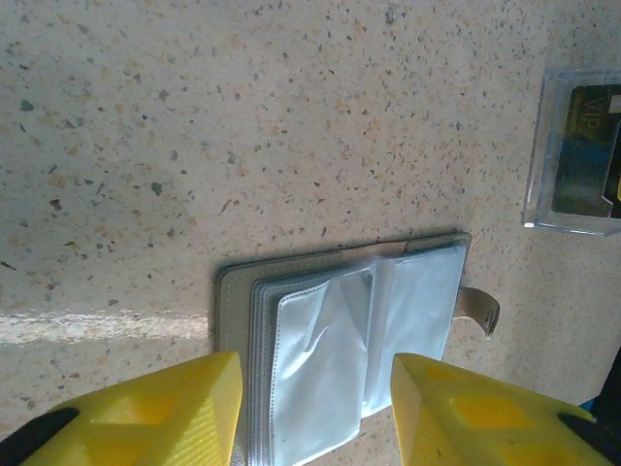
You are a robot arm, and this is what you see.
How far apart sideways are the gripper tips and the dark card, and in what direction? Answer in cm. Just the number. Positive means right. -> 17.8
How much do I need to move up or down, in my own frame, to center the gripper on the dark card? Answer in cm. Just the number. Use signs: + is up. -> 1.3
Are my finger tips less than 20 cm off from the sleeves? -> Yes.
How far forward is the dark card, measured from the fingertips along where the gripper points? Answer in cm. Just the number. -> 17.6
